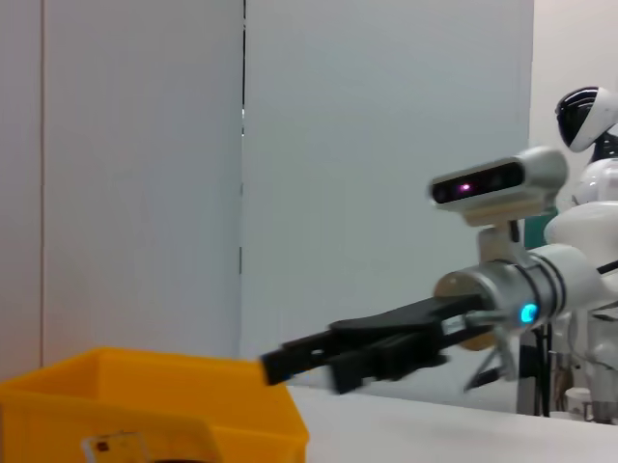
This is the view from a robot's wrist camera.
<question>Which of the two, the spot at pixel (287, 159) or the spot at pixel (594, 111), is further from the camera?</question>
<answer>spot at pixel (594, 111)</answer>
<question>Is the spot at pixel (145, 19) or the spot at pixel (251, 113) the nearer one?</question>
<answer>spot at pixel (145, 19)</answer>
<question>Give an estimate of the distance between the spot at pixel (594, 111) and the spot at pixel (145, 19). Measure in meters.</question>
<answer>1.840</answer>
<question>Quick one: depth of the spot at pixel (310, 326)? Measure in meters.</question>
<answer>0.868</answer>
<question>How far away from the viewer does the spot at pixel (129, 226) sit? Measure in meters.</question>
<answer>0.617</answer>
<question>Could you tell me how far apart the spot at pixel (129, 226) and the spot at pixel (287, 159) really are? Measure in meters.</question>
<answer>0.308</answer>
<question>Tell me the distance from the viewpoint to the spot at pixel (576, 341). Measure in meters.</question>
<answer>1.875</answer>
